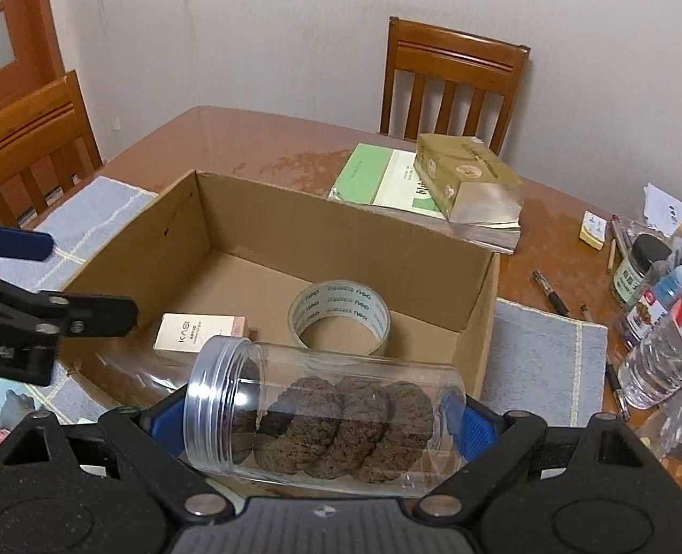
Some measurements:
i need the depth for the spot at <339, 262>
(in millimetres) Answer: about 365 millimetres
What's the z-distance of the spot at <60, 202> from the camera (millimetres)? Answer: about 507 millimetres
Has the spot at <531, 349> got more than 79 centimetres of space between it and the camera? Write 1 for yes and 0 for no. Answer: 0
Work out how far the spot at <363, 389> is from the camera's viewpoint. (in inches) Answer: about 4.5 inches
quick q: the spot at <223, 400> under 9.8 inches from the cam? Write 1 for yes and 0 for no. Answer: 1
